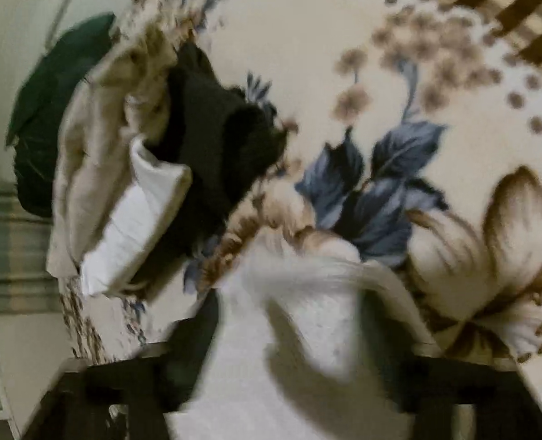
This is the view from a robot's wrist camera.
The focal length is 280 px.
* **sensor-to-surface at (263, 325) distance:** 0.211 meters.
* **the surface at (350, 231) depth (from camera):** 0.181 meters.
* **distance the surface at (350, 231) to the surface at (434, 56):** 0.135 meters.
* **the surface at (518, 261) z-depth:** 0.110 meters.
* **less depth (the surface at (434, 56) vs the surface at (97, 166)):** The surface at (434, 56).
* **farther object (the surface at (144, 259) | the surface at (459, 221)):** The surface at (144, 259).
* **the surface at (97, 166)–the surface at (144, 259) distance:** 0.108 meters.
